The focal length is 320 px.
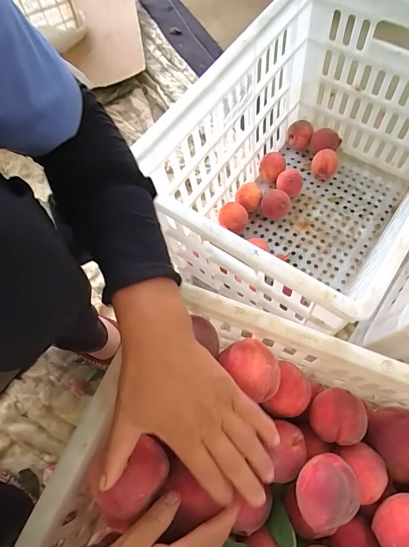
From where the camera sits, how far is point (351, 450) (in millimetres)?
338

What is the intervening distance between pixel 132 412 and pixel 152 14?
1.154m

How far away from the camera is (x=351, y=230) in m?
0.667

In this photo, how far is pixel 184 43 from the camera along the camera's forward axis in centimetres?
96.2

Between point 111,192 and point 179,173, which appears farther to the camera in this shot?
point 179,173

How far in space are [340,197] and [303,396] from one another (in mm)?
511

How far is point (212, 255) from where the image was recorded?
436mm

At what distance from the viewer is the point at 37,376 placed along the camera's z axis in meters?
0.597

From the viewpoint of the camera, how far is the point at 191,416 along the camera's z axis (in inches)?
9.52

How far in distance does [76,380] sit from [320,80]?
2.527ft

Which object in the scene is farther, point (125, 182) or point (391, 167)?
point (391, 167)

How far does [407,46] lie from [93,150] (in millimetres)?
586

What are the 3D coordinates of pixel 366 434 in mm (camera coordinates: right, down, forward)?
(198, 196, 349)

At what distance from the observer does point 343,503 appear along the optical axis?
27.0 centimetres

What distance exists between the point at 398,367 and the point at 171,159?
39.9 cm

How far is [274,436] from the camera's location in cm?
26.2

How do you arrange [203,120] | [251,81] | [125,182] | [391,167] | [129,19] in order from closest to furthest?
[125,182], [203,120], [251,81], [391,167], [129,19]

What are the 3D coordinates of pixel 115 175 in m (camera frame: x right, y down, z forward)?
(-0.069, -0.076, 0.279)

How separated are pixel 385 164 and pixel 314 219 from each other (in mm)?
216

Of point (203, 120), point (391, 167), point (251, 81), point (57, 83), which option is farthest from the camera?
point (391, 167)

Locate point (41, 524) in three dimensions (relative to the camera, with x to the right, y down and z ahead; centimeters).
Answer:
(-13.1, 20.5, 25.5)

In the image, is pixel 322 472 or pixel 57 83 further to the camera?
pixel 322 472

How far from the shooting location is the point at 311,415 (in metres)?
0.356
